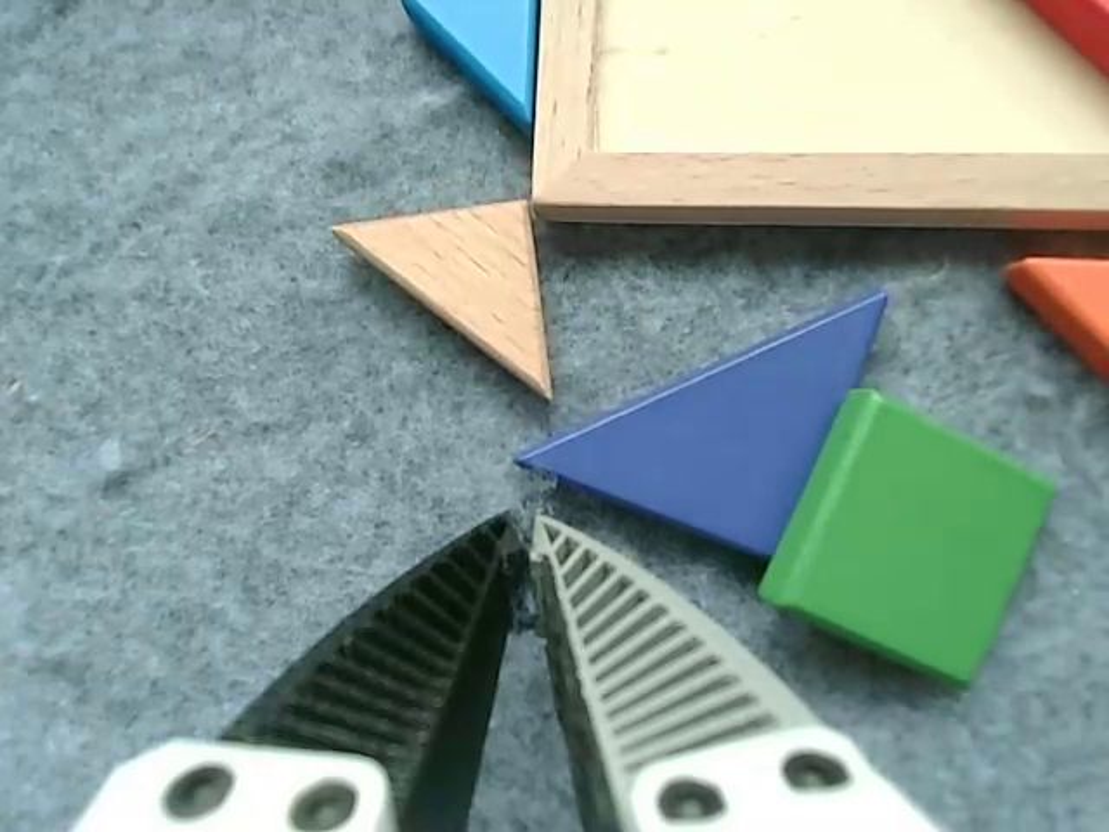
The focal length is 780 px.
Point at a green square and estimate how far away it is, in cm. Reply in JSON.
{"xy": [903, 553], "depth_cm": 11.8}
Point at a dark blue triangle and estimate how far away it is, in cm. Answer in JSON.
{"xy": [714, 451], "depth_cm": 12.6}
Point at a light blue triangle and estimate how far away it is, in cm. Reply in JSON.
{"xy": [491, 35], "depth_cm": 13.6}
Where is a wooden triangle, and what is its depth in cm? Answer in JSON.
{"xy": [1064, 290], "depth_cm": 12.3}
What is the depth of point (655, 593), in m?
0.104
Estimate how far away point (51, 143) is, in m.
0.151
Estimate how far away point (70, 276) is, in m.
0.148
